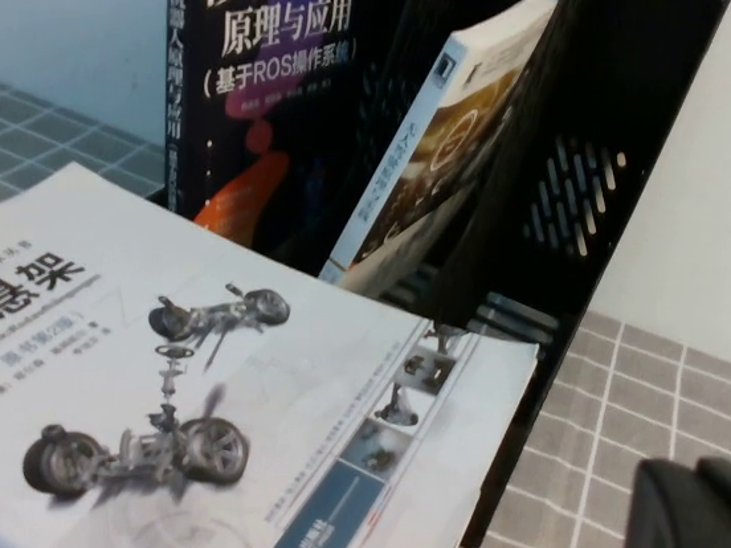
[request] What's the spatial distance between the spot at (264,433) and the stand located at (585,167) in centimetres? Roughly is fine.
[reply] 37cm
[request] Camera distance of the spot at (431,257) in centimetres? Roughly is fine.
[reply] 66cm
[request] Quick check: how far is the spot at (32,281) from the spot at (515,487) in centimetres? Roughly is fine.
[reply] 29cm
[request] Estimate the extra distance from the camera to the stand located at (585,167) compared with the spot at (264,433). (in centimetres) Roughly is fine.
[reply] 28cm
